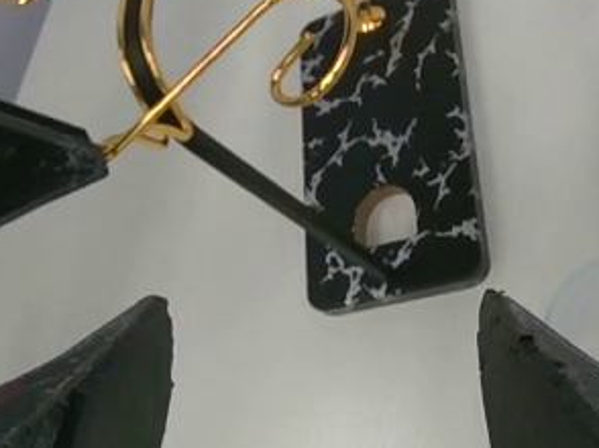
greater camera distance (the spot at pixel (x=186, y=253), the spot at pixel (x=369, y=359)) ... spot at pixel (x=186, y=253)
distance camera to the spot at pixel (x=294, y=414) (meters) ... 0.599
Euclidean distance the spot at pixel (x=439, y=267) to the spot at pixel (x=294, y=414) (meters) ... 0.157
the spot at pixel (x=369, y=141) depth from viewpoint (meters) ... 0.621
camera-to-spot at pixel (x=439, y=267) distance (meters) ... 0.554
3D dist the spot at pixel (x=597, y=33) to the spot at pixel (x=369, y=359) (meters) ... 0.288
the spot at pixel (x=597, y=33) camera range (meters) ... 0.563
